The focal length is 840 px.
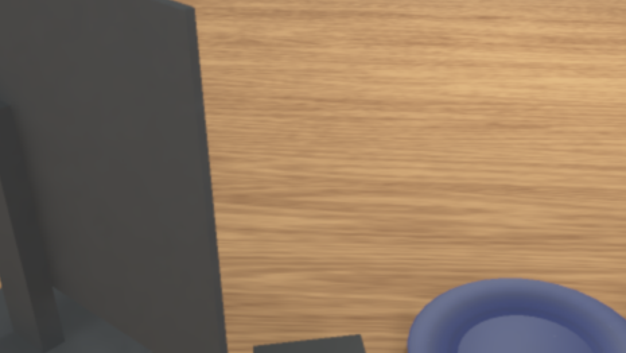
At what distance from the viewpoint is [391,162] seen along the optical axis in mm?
1254

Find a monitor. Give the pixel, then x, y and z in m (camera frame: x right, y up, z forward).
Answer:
(42,150), at (-0.236, 0.022, 0.763)

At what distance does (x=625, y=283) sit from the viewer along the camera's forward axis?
979 millimetres

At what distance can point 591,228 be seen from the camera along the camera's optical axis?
108.6cm

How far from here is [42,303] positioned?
861mm

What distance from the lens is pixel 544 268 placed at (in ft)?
3.31

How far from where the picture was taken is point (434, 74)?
5.073ft

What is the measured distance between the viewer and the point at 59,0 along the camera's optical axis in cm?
64.9
